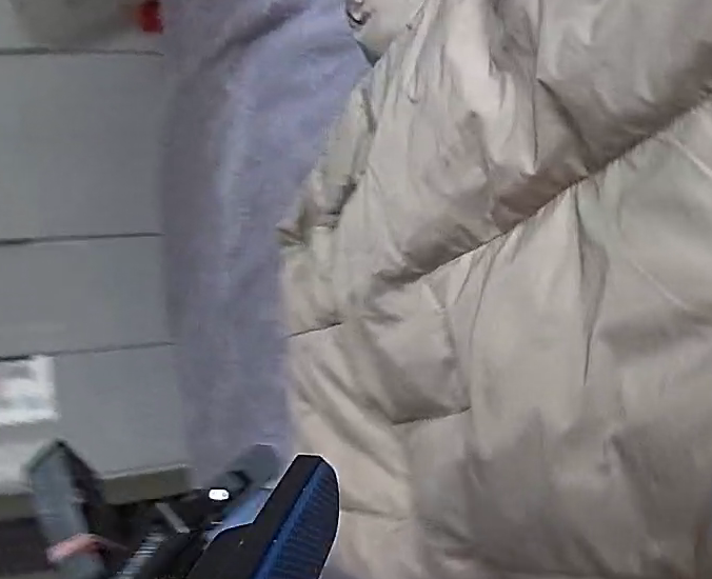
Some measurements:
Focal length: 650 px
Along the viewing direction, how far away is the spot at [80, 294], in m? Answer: 2.078 m
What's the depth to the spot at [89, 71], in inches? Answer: 87.4 in
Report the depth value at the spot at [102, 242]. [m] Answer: 2.139 m
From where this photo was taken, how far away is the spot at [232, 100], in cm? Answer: 84.8 cm
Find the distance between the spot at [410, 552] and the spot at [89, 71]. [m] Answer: 2.359 m
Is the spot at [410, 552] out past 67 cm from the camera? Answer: no
